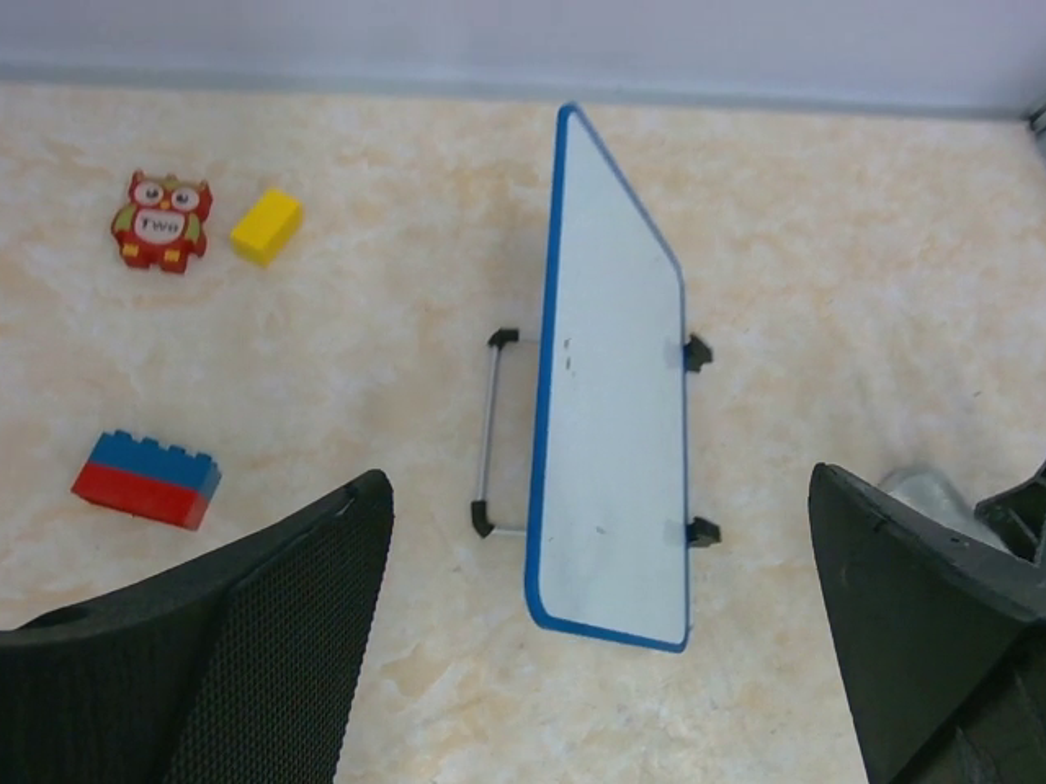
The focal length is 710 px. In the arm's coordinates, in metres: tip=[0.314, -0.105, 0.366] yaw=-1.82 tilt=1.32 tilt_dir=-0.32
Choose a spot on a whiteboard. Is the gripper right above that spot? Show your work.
Whiteboard: pixel (607, 575)
Where the gripper would land: (453, 646)
Error right in the picture ≈ 0.067 m
Error up in the picture ≈ 0.025 m
Picture right, in the arm's axes = (cos(yaw), sin(yaw)) = (cos(-1.82), sin(-1.82)) = (-0.247, -0.969)
Picture up, in the arm's axes = (-sin(yaw), cos(yaw)) = (0.969, -0.247)
Move = error right * picture right + error up * picture up = 0.067 * (-0.247, -0.969) + 0.025 * (0.969, -0.247) = (0.008, -0.071) m
Goal = tip + move = (0.314, -0.105) + (0.008, -0.071) = (0.322, -0.176) m
Distance to move = sqrt(0.008^2 + (-0.071)^2) = 0.071 m
Lined up (within 0.02 m)? 0.071 >= 0.02, so no
